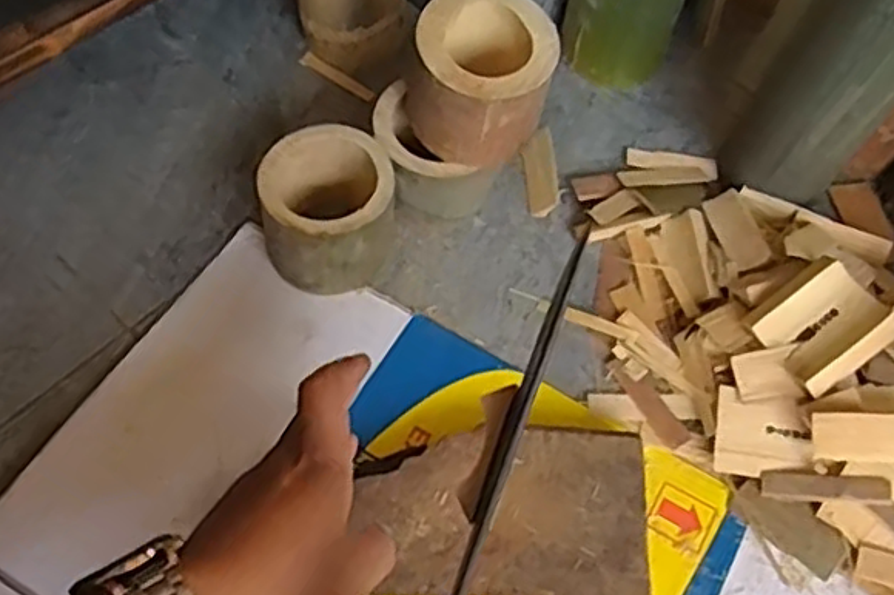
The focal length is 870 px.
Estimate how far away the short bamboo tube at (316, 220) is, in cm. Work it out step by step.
Endpoints: (325, 124), (325, 295)
True size ≈ 11.9 cm
Apparent size = 295 - 124 = 171 px
Depth = focal length · true size / apparent size = 870 · 11.9 / 171 = 60.5 cm
